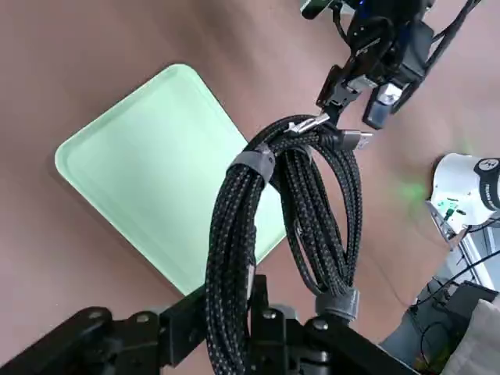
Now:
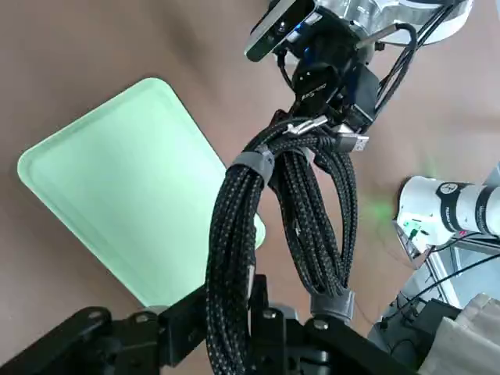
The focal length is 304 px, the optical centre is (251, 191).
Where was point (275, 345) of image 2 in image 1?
on the gripper
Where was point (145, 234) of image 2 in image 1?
[178, 222]
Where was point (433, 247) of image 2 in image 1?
[469, 227]
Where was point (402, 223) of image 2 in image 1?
[437, 202]
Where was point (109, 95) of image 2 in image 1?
[136, 84]
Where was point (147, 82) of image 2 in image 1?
[172, 69]
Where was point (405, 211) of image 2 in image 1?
[439, 190]
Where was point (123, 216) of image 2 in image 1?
[155, 204]
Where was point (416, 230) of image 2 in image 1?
[451, 210]
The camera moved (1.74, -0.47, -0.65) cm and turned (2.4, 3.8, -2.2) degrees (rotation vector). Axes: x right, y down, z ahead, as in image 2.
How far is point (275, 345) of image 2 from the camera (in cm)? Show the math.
In image 1: it moves with the camera, so can't triangulate
Depth by eye ~ 8.6 cm
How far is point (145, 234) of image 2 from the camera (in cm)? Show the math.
In image 1: (178, 222)
Lens distortion: small
Corrected for the turn = (178, 222) rotated by (-2.4, -3.8, 2.2) degrees = (154, 232)
Shift in x = 154 - 145 = 9 px, too small to triangulate
Depth by eye ~ 53.0 cm
